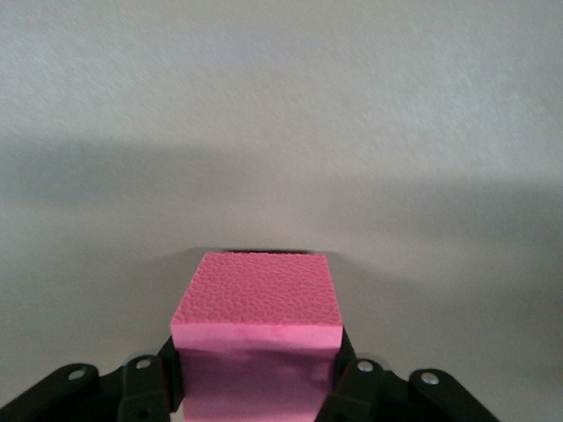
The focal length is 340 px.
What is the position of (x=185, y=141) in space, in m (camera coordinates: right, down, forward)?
(-0.050, -0.037, 0.171)

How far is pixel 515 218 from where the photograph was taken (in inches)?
7.18

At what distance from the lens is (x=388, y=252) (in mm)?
186

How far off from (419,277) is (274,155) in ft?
0.34

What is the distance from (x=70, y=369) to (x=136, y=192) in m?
0.09

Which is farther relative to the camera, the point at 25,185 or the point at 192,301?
the point at 25,185

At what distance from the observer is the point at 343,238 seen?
183 millimetres

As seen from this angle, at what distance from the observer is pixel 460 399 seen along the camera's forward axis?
3.78 inches

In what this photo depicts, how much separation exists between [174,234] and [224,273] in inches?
1.84

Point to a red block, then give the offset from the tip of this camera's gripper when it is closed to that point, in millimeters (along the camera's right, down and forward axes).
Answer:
(255, 307), offset (0, -28, -37)

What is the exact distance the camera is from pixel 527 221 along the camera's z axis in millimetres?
183

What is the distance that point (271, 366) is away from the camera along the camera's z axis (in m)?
0.12

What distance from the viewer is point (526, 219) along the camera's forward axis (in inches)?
7.18

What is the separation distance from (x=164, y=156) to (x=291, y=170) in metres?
0.07

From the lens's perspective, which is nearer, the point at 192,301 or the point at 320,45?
the point at 192,301

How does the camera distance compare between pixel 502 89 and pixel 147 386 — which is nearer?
pixel 147 386

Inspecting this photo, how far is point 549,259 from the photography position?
18.8 cm

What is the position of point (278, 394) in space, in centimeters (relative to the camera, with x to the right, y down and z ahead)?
(-0.2, 6.9, 12.9)
